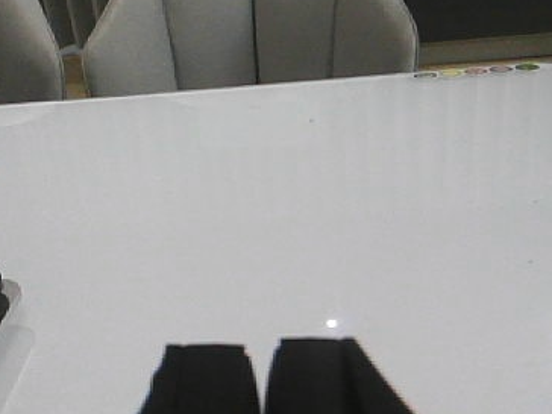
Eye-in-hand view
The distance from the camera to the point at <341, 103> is 0.812m.
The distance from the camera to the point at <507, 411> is 0.377m.
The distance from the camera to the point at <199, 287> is 0.497m.
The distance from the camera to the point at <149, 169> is 0.686m.
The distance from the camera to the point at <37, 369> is 0.426m.
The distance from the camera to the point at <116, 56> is 1.100m.
